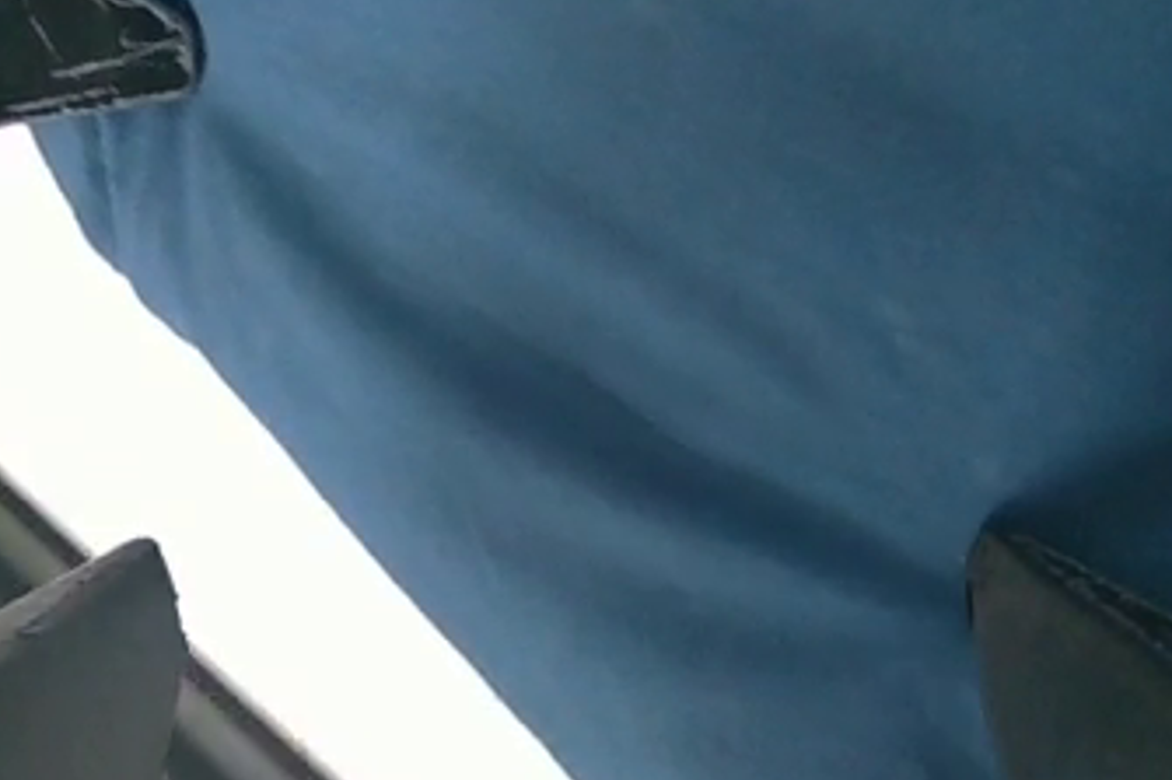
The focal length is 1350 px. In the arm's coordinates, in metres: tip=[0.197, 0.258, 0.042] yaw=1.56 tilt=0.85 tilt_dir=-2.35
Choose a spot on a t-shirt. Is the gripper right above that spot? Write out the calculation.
T-shirt: pixel (879, 54)
Going straight down, the gripper lands at: (717, 491)
Error right in the image ≈ 0.021 m
Error up in the image ≈ 0.054 m
Image right, in the arm's axes = (cos(yaw), sin(yaw)) = (cos(1.56), sin(1.56)) = (0.011, 1.000)
Image up, in the arm's axes = (-sin(yaw), cos(yaw)) = (-1.000, 0.011)
Move = error right * image right + error up * image up = 0.021 * (0.011, 1.000) + 0.054 * (-1.000, 0.011) = (-0.054, 0.022) m
Target = tip + move = (0.197, 0.258) + (-0.054, 0.022) = (0.143, 0.280) m
Distance to move = sqrt((-0.054)^2 + 0.022^2) = 0.058 m
Lined up (within 0.02 m)? 0.058 >= 0.02, so no
